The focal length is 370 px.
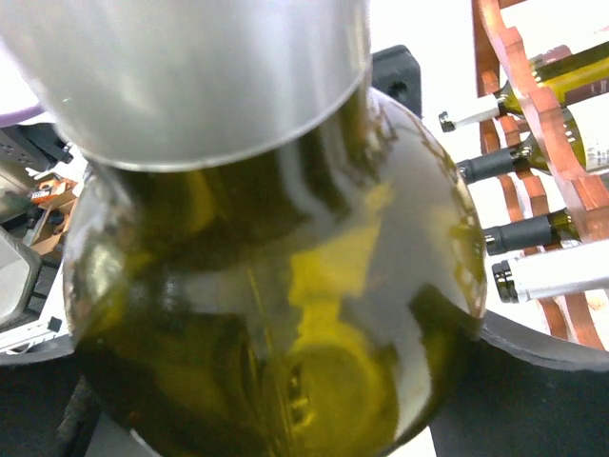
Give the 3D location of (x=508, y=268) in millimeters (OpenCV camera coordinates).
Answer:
(124, 22, 229)

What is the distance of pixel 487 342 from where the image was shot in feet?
0.257

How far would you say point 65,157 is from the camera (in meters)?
0.435

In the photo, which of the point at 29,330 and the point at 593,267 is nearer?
the point at 593,267

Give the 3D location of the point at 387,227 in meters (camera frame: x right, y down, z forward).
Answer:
(0.014, -0.001, 0.067)

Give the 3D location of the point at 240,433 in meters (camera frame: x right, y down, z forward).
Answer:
(-0.012, 0.035, 0.065)

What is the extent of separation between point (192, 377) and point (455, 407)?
0.223ft

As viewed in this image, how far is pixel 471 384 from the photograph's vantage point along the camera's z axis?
0.083 m

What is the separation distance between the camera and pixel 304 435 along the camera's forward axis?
65mm

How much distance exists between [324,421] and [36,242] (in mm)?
2968

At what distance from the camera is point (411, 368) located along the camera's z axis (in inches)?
2.64

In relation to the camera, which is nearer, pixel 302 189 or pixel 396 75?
pixel 302 189

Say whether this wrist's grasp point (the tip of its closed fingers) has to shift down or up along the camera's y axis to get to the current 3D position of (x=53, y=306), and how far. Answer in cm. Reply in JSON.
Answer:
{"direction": "down", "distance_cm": 15.0}

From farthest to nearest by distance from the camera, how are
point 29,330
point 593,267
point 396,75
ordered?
point 29,330, point 593,267, point 396,75

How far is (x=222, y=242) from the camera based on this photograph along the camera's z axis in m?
0.062

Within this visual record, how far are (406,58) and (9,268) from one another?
8.153 feet

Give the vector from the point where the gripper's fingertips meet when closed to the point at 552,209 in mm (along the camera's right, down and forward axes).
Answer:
(246, -42, 220)

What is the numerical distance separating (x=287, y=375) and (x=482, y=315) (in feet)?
0.148

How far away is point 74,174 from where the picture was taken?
474 mm

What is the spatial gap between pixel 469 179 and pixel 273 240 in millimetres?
411

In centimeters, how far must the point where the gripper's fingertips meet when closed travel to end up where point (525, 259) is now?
15.6

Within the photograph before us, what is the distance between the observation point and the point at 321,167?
0.198ft

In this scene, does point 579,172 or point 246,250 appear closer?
point 246,250

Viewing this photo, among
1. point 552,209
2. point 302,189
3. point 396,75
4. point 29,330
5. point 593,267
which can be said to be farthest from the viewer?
point 29,330

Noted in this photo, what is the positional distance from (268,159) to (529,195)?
1.280 ft

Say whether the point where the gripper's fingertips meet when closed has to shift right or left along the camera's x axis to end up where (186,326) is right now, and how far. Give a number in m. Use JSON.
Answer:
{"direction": "left", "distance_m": 0.018}

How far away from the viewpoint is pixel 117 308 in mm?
64
